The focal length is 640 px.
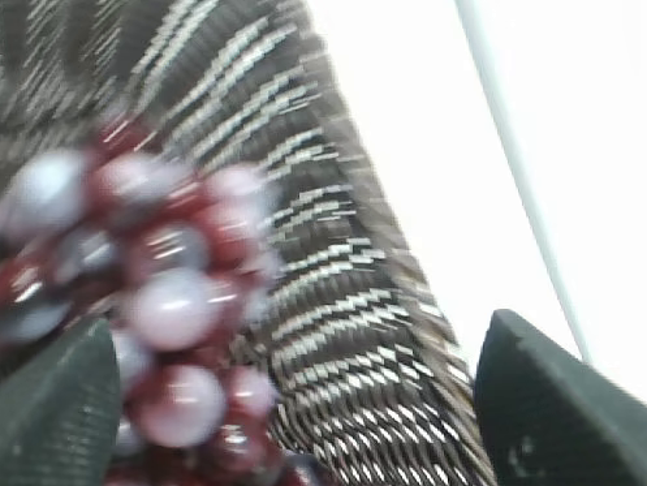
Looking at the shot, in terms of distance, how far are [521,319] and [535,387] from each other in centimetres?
2.0

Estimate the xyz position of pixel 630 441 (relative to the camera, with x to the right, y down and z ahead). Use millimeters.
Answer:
(37, 24, 78)

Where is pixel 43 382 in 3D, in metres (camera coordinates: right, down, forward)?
(-0.040, 0.020, 0.092)

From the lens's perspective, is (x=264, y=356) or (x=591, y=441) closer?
(x=591, y=441)

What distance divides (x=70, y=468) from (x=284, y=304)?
0.211 meters

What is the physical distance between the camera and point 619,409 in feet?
0.282

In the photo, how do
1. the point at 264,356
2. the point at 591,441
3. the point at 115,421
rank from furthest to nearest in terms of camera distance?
1. the point at 264,356
2. the point at 115,421
3. the point at 591,441

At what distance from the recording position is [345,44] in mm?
403

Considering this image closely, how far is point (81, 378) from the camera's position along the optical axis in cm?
10.0

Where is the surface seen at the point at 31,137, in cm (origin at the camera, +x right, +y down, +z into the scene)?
(-13.1, -4.7, 28.6)

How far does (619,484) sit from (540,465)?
0.023 meters

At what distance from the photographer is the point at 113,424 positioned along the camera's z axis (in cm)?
11.6

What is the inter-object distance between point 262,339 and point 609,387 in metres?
0.224

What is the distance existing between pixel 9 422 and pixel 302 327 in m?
0.226

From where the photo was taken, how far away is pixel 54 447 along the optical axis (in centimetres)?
9.1

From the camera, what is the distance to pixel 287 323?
306 millimetres

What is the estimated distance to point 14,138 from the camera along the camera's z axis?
28.2cm

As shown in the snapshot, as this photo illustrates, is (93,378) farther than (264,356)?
No

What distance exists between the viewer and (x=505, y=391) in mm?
108

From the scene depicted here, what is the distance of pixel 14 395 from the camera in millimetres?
89

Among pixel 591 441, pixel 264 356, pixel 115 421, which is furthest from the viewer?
pixel 264 356
